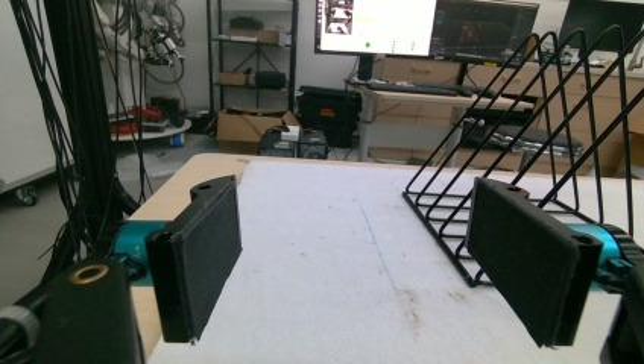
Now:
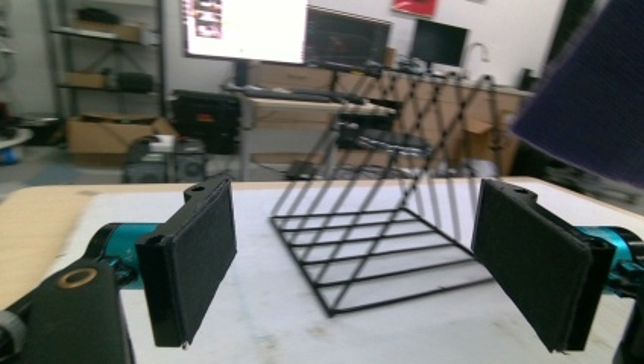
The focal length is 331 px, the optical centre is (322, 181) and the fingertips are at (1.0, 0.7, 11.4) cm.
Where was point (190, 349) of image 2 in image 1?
[338, 287]
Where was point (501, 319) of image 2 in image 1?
out of view
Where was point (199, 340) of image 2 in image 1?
[345, 281]
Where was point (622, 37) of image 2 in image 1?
out of view
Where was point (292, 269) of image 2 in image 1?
[430, 239]
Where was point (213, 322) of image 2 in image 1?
[356, 270]
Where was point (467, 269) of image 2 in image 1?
out of view
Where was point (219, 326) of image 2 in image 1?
[362, 274]
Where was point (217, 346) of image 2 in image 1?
[363, 289]
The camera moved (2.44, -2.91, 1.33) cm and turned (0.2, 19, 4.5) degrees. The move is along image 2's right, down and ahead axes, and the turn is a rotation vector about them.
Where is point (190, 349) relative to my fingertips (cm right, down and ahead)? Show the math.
Match in image 1: (338, 287)
Lens distortion: small
Without the rotation = (338, 287) rotated by (-0.2, -19, -4.5) degrees = (235, 295)
Disparity in y = 295 - 349 = -54 px
Pixels from centre = 295 - 181 = 114 px
Depth = (focal length × move down - pixels from centre × move ahead) / disparity = (331 × (-2.91) - 114 × 1.33) / (-54) = (-963.21 - 151.62) / (-54) = -1114.83 / (-54) = 20.6 cm
Right of the camera = (x - centre x) × depth / focal length = (190 - 322) × 20.6 / 331 = -8.2 cm
Down from the camera = (y - centre y) × depth / focal length = (349 - 181) × 20.6 / 331 = 10.5 cm
Offset = (right, down, depth) - fingertips = (-8.2, 10.5, 20.6) - (1.0, 0.7, 11.4) = (-9.2, 9.8, 9.2) cm
Would closing now pinch that exact spot? no
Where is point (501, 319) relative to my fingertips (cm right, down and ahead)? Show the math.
Match in image 1: out of view, so can't triangulate
Depth by eye ≈ 26.0 cm
Right of the camera ≈ 14.3 cm
Down from the camera ≈ 10.9 cm
Offset = (right, down, depth) - fingertips = (14.3, 10.9, 26.0) - (1.0, 0.7, 11.4) = (13.3, 10.2, 14.6) cm
Would closing now pinch that exact spot? no
